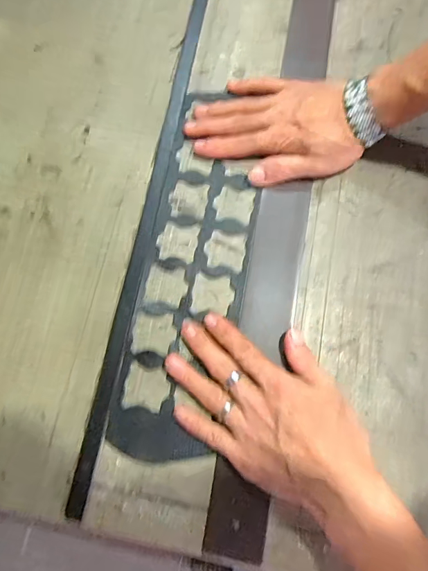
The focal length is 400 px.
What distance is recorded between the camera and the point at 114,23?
47.1 centimetres

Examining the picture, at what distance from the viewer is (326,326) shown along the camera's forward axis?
36.1cm

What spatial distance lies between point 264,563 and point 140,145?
395mm

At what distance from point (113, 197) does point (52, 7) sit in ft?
0.876

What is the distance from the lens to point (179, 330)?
36.7 cm

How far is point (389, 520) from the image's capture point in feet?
0.856

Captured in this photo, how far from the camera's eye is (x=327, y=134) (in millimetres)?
370

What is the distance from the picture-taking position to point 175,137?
423mm

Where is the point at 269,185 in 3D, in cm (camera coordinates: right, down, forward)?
(5.5, -9.8, 39.7)

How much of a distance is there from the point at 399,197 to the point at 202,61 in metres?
0.258

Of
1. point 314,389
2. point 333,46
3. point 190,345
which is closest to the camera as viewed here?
point 314,389

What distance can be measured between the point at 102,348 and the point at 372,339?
240 mm

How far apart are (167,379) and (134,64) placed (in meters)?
0.346

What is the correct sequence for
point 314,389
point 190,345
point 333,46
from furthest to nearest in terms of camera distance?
1. point 333,46
2. point 190,345
3. point 314,389

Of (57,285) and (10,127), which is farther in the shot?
(10,127)

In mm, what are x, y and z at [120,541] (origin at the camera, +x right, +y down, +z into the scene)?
(-76, 208, 329)

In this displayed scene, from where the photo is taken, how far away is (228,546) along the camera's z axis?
0.320m

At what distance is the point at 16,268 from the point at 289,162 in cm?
28.2

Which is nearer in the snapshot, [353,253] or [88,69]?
[353,253]

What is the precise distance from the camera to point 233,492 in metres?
0.326

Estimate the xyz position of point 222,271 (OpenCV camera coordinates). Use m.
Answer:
(0.008, -0.013, 0.382)

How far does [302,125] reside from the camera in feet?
1.230

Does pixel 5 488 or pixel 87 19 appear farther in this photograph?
pixel 87 19
